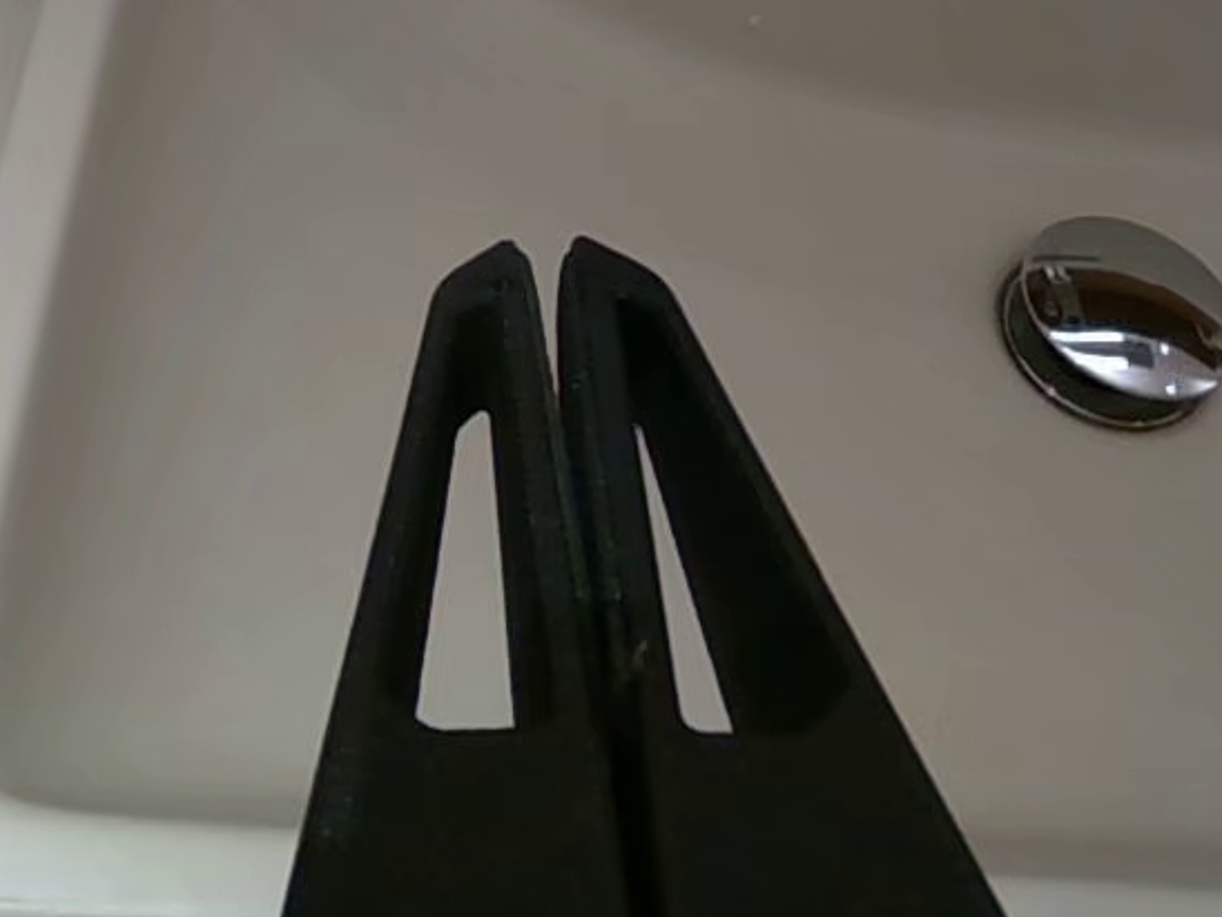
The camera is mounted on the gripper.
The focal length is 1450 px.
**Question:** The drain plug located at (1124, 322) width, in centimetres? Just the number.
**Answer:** 6.2

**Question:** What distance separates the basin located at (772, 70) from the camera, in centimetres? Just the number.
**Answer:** 43.7

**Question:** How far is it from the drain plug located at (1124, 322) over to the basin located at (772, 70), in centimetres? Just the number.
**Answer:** 12.3

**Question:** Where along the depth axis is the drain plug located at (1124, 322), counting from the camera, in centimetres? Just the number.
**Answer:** 39.7

